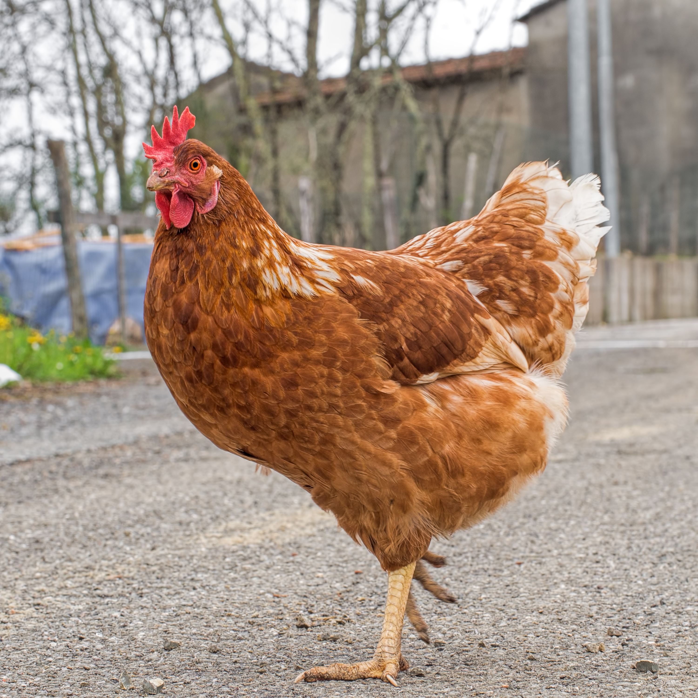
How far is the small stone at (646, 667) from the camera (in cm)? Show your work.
Edge pixels: (633, 666), (659, 668)
True span ≈ 7.6 cm
Apparent span = √((659 − 633)² + (668 − 666)²) = 26 px
Focal length ≈ 750 px
Distance = focal length × true span / apparent span = 750 × 7.6 / 26 = 219.2 cm
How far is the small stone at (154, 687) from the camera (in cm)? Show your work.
Edge pixels: (142, 685), (163, 685)
True span ≈ 5.9 cm
Apparent span = 163 − 142 = 21 px
Distance = focal length × true span / apparent span = 750 × 5.9 / 21 = 210.7 cm
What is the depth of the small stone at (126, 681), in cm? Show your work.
Edge pixels: (124, 670), (124, 689)
True span ≈ 5.5 cm
Apparent span = 689 − 670 = 19 px
Distance = focal length × true span / apparent span = 750 × 5.5 / 19 = 217.1 cm
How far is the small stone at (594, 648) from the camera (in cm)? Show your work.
Edge pixels: (585, 648), (605, 647)
True span ≈ 6.2 cm
Apparent span = √((605 − 585)² + (648 − 647)²) = 20 px
Distance = focal length × true span / apparent span = 750 × 6.2 / 20 = 232.5 cm
